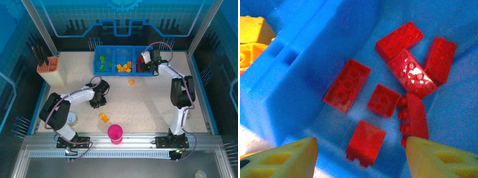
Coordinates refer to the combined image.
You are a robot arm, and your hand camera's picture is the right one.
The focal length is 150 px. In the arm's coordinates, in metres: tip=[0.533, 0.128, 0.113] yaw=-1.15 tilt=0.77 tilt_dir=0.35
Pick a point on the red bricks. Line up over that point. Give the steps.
Red bricks: at (348, 85)
Spot straight below the gripper: (357, 141)
Gap right in the image ≈ -0.010 m
Gap up in the image ≈ 0.065 m
Image right, in the arm's axes = (cos(yaw), sin(yaw)) = (cos(-1.15), sin(-1.15)) = (0.408, -0.913)
Image up, in the arm's axes = (-sin(yaw), cos(yaw)) = (0.913, 0.408)
Move = gap right × image right + gap up × image up = -0.010 × (0.408, -0.913) + 0.065 × (0.913, 0.408) = (0.055, 0.036) m
Target = tip + move = (0.533, 0.128) + (0.055, 0.036) = (0.588, 0.164) m
Length of the move = √(0.055² + 0.036²) = 0.066 m
Lined up before moving (within 0.02 m)? 0.066 ≥ 0.02, so no
